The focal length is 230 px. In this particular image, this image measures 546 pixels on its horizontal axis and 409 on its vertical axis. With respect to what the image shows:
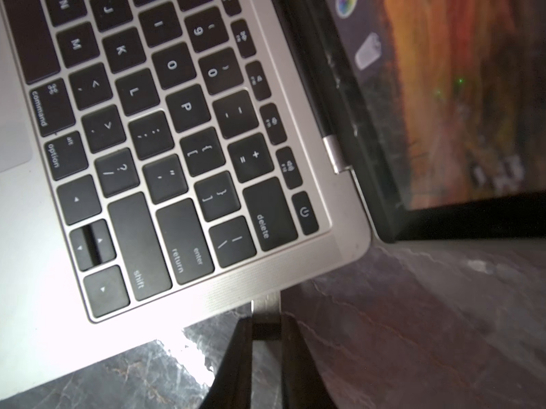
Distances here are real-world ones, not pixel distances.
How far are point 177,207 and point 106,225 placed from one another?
0.029 m

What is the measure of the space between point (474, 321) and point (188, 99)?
6.11 inches

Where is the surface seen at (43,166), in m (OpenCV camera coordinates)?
(-0.093, -0.014, 0.088)

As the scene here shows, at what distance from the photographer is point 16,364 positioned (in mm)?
88

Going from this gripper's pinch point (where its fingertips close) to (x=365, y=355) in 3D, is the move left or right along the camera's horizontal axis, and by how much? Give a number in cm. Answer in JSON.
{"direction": "right", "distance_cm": 4.5}

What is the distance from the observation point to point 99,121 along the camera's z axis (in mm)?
89

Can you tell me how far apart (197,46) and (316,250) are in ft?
0.301

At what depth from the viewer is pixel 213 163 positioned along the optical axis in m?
0.091

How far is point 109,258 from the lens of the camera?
0.089m

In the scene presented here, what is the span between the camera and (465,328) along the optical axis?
0.358 feet

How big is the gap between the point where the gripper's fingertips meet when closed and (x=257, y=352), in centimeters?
1.8

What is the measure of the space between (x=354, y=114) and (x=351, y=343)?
9.3 centimetres

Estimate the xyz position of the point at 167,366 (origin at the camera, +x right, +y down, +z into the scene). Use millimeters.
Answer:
(-49, 70, 105)

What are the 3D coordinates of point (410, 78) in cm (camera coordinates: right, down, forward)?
(3.9, -3.3, 6.7)

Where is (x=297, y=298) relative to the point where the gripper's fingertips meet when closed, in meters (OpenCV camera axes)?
(0.015, -0.009, 0.011)

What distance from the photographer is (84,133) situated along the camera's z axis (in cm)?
8.9

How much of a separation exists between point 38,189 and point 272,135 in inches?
3.80

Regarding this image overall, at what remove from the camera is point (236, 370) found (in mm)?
67

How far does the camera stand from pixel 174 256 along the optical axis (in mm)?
91

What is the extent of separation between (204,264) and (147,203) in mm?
32

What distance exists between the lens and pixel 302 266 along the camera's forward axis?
9.5 cm

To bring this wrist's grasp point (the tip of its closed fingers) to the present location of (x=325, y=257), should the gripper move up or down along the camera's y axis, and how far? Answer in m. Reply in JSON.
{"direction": "up", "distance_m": 0.029}
